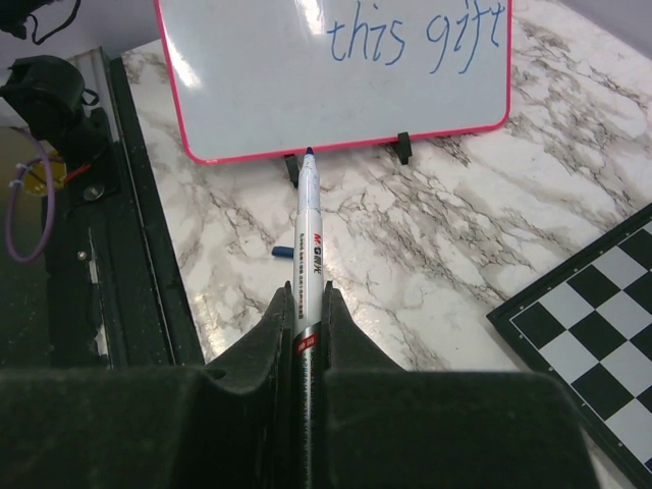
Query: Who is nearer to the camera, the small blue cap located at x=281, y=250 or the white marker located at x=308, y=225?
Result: white marker
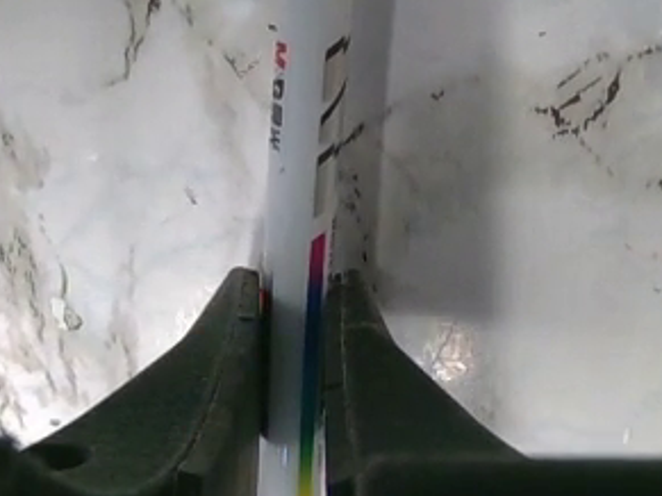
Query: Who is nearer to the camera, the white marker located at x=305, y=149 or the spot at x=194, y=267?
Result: white marker located at x=305, y=149
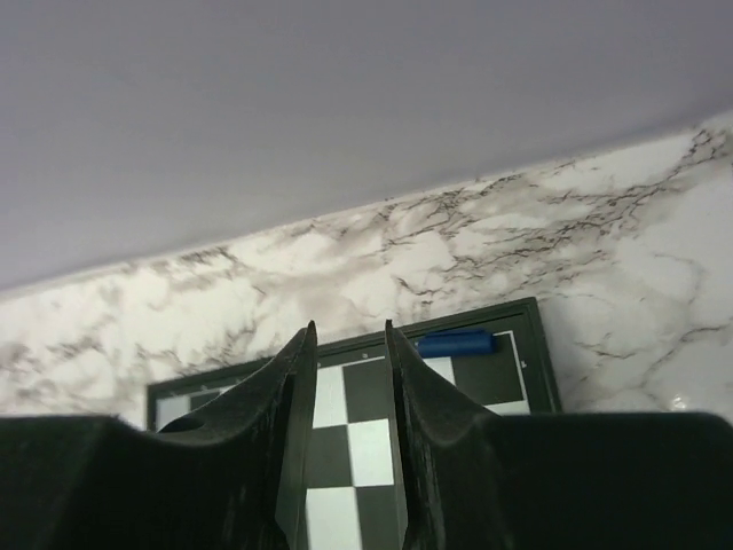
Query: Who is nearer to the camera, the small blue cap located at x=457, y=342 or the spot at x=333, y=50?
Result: spot at x=333, y=50
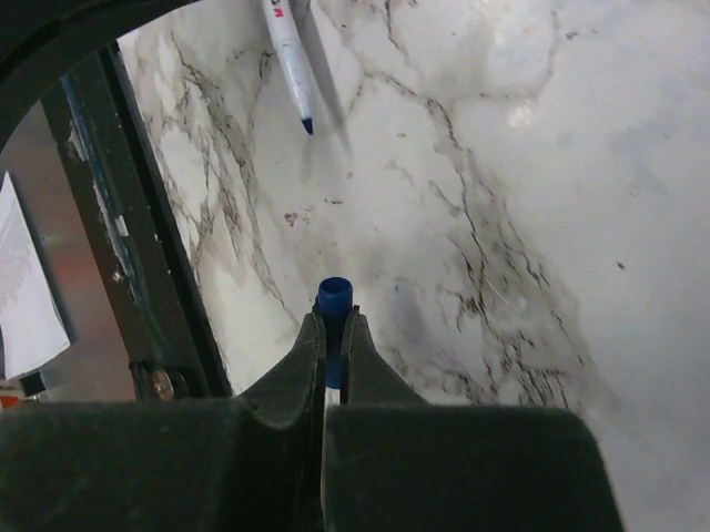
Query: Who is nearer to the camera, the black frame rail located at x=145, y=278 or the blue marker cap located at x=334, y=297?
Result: blue marker cap
